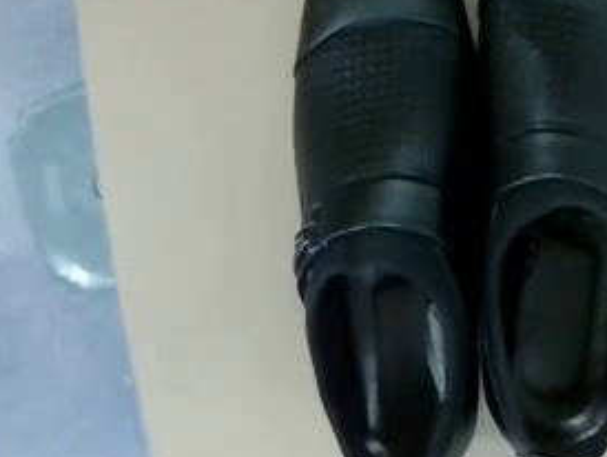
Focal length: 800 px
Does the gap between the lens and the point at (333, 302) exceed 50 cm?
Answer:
No.
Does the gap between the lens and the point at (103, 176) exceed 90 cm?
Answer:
No.
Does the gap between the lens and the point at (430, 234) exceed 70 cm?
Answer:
No.
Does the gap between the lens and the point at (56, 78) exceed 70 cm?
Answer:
Yes.
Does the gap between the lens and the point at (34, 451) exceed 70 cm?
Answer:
Yes.
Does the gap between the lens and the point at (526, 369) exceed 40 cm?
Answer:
No.
